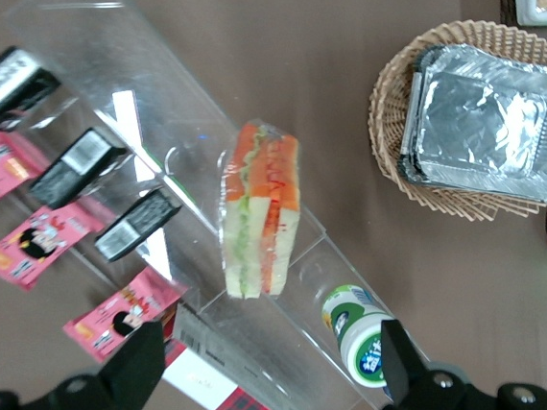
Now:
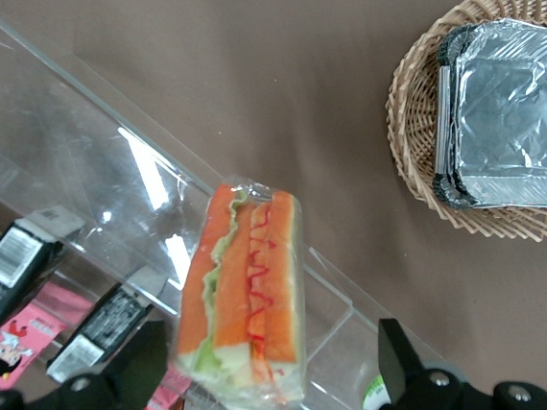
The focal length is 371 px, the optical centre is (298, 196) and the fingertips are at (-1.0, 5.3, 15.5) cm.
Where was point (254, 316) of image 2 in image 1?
[273, 190]
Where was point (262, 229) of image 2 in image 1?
[276, 152]
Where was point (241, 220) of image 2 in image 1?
[262, 146]
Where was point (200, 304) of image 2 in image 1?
[238, 180]
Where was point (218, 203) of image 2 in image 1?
[245, 134]
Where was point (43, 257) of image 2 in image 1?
[107, 158]
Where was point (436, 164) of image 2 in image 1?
[401, 147]
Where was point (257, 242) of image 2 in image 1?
[273, 159]
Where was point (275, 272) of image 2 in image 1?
[286, 172]
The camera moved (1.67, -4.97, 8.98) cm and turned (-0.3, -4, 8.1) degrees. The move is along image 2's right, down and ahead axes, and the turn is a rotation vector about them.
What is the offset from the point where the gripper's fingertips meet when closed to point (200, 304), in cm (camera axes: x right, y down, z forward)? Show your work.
Match in image 1: (238, 180)
Lens distortion: small
Without the rotation = (238, 180) rotated by (0.3, 4, -8.1) degrees = (262, 185)
Parallax in y = 185 − 304 = -119 px
Pixels from centre = 185 − 196 = -11 px
Depth = (focal length × move down − pixels from centre × move ahead) ÷ parallax = (371 × (-4.97) − (-11) × 8.98) ÷ (-119) = (-1843.87 − (-98.78)) ÷ (-119) = -1745.09 ÷ (-119) = 14.7 cm
Right of the camera = (x − centre x) × depth ÷ focal length = (200 − 298) × 14.7 ÷ 371 = -3.9 cm
Down from the camera = (y − centre y) × depth ÷ focal length = (304 − 196) × 14.7 ÷ 371 = 4.3 cm
Offset = (right, down, depth) − fingertips = (-3.9, 4.3, 14.7) − (-1.0, 5.3, 15.5) = (-2.9, -1.0, -0.8) cm
Between the fingers? maybe
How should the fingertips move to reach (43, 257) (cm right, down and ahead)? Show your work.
Match in image 1: (107, 158)
Lens distortion: small
Without the rotation = (107, 158) rotated by (0.3, 4, -8.1) degrees = (135, 182)
Parallax in x = 135 − 43 = 92 px
Pixels from centre = 135 − 298 = -163 px
Depth = (focal length × move right − pixels from centre × move ahead) ÷ parallax = (371 × 1.67 − (-163) × 8.98) ÷ 92 = (619.57 − (-1463.74)) ÷ 92 = 2083.31 ÷ 92 = 22.6 cm
Right of the camera ≈ -15.7 cm
Down from the camera ≈ 3.8 cm
Offset = (right, down, depth) − fingertips = (-15.7, 3.8, 22.6) − (-1.0, 5.3, 15.5) = (-14.7, -1.5, 7.1) cm
Between the fingers? no
